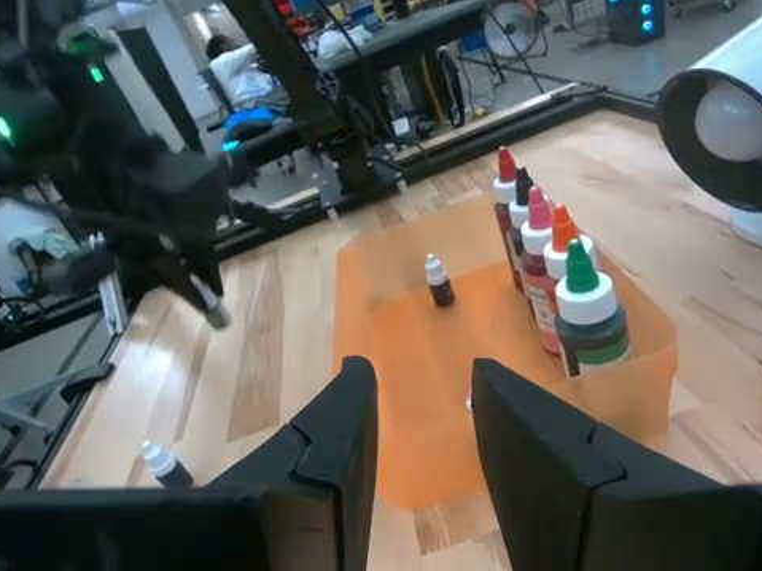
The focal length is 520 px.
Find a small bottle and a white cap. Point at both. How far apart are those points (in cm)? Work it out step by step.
Small bottle: at (590, 322), depth ≈ 24.8 cm
White cap: at (435, 269), depth ≈ 43.8 cm
Difference in the image plane ≈ 6.2 cm
Depth difference = 43.8 − 24.8 = 19.0 cm
Distance = √(difference in the image plane² + depth difference²) = √(6.2² + 19.0²) = 20.0 cm
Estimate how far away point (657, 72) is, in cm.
316.7
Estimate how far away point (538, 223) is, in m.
0.310
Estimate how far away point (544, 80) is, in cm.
377.8
